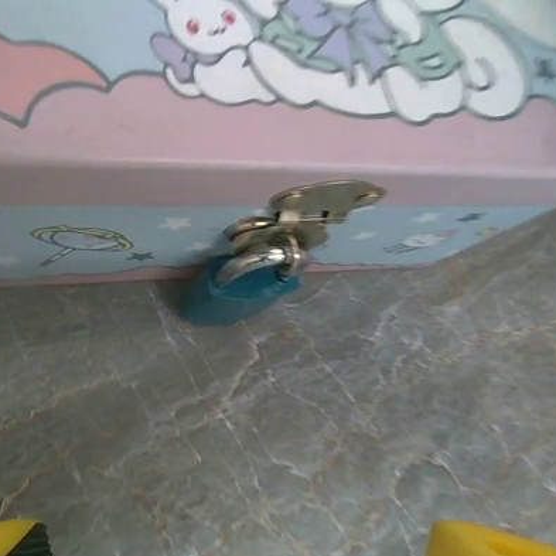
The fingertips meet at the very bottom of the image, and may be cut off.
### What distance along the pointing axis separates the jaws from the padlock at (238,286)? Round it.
6 cm ahead.

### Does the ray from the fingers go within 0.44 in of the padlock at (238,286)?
No.

